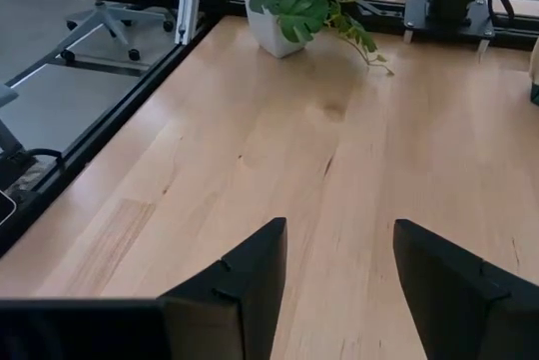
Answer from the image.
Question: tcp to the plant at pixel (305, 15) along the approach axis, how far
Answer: 11.2 inches

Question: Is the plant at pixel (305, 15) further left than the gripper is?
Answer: Yes

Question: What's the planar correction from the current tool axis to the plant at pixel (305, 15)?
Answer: 0.8 inches left / 3.8 inches up

